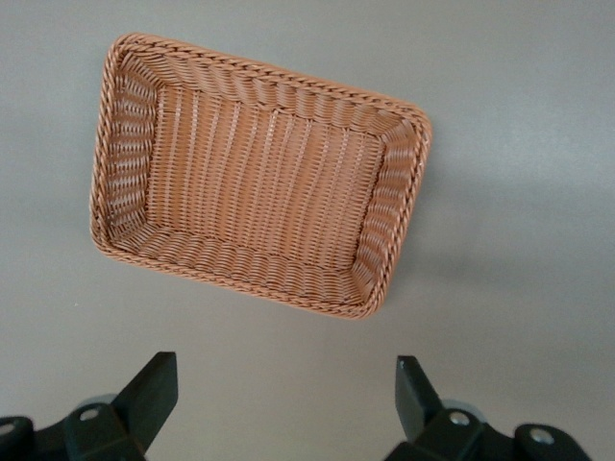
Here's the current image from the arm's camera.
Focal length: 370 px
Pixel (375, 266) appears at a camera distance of 43.8cm.
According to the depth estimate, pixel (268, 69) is 37.2cm from the camera.
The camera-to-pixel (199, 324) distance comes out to 51.0cm.
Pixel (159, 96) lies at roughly 43.4cm from the camera.
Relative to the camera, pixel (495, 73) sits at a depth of 41.9cm.
